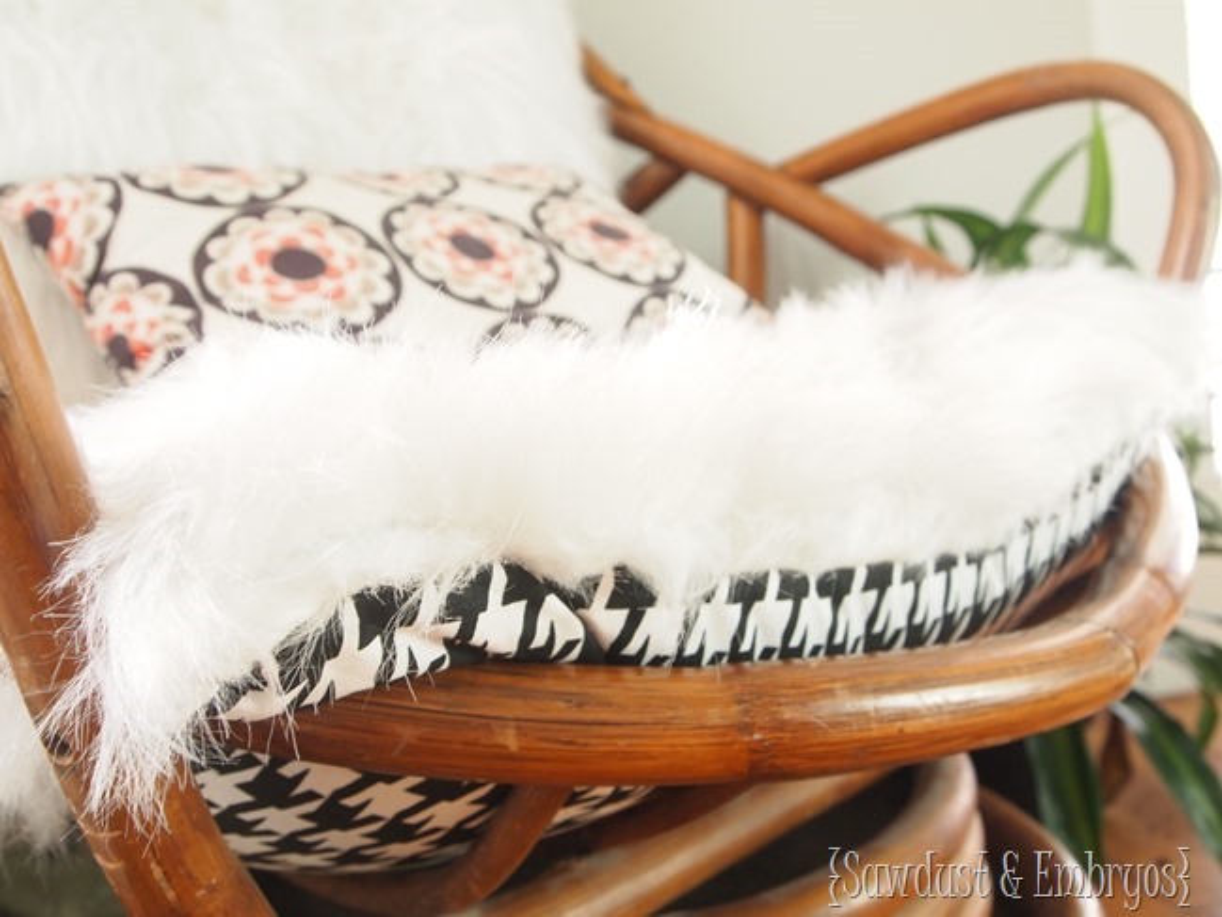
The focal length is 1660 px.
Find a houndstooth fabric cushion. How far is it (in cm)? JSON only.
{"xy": [582, 635], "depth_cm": 77.3}
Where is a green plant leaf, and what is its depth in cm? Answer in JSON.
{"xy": [1068, 789], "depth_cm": 134.3}
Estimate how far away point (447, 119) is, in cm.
130.3
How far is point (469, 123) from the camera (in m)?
1.309
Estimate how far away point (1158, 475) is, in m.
1.041
